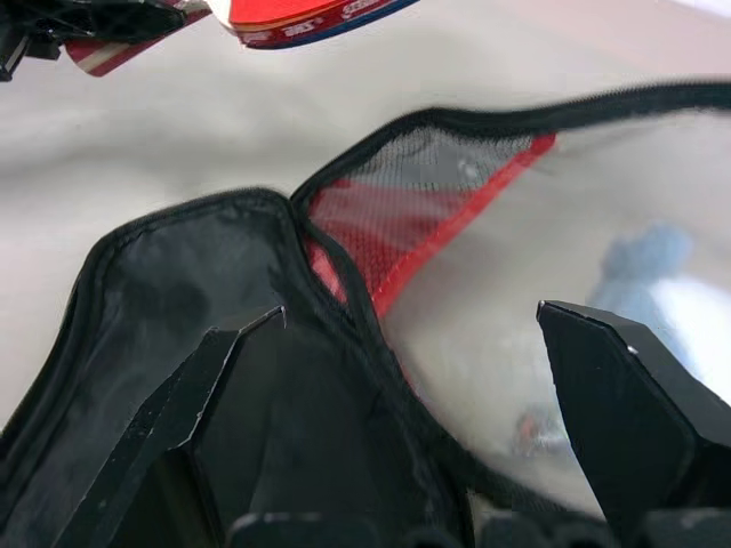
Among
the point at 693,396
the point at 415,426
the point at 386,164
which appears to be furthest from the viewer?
the point at 386,164

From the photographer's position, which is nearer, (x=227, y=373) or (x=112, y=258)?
(x=227, y=373)

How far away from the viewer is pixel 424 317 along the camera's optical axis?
22.2 cm

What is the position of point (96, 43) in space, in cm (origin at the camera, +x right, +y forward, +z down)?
(-12.9, 21.8, -11.2)

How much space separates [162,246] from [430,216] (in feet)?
0.471

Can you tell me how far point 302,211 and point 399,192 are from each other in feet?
0.188

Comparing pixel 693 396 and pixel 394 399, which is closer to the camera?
pixel 693 396

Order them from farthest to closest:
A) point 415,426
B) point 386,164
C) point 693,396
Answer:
point 386,164 > point 415,426 > point 693,396

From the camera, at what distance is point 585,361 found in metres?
0.081

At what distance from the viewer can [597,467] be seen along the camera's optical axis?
0.251ft

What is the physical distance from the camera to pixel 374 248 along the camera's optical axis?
0.234 m

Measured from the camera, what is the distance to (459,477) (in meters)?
0.168

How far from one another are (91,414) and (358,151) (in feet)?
0.658

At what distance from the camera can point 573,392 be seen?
8.5cm

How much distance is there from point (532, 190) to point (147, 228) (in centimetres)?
22.7

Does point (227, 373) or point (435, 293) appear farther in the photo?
point (435, 293)

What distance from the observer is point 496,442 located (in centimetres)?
18.2

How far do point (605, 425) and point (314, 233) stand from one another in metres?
0.185

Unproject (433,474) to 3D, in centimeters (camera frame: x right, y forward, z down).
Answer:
(2.7, 16.8, 7.5)

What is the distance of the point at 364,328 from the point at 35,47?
0.674 ft

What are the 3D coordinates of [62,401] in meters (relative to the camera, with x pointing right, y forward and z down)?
(-0.129, 0.193, 0.055)

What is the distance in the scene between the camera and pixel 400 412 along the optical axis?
182mm

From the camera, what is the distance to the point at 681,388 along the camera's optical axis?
6.3cm
